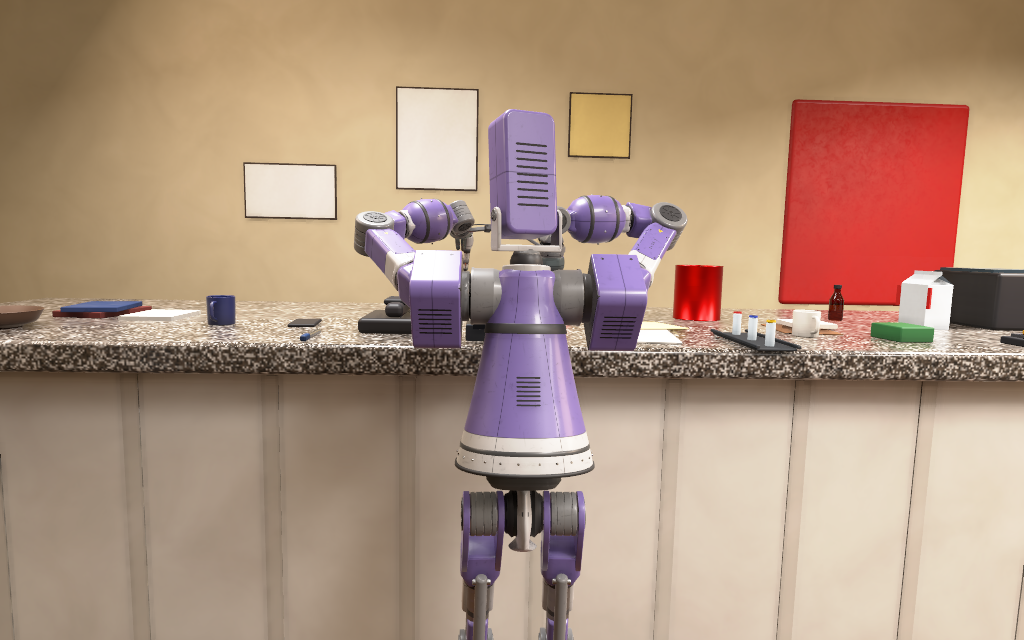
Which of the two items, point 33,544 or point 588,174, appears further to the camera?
point 588,174

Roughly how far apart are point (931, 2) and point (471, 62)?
101.82 inches

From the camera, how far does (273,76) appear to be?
3.341 meters

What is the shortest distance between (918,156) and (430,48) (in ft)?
9.237

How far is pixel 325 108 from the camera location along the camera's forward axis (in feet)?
11.065

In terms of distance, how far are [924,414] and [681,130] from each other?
80.85 inches

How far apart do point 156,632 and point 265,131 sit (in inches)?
97.12

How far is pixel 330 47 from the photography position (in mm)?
3337

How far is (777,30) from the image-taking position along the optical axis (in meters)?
3.439

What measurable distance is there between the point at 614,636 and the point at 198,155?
3108 millimetres

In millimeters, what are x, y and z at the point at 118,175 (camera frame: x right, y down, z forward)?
(-2131, -782, 3362)

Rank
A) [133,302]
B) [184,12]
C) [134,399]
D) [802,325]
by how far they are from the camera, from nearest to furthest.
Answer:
1. [134,399]
2. [802,325]
3. [133,302]
4. [184,12]

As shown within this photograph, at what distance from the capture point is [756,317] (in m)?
1.916

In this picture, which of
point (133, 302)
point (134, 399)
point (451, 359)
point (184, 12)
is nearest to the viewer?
point (451, 359)

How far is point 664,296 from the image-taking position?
3.583m

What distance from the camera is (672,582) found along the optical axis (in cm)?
201.9

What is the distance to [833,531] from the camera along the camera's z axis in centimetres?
202.5

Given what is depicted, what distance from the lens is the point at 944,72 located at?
138.16 inches

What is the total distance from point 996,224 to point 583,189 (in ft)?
8.001

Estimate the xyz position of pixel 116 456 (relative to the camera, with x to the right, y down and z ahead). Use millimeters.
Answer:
(-1200, 414, 1884)

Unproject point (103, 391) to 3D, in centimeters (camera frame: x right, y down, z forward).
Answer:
(-122.4, 21.4, 186.0)

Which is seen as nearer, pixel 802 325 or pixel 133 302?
pixel 802 325

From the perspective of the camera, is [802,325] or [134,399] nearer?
[134,399]
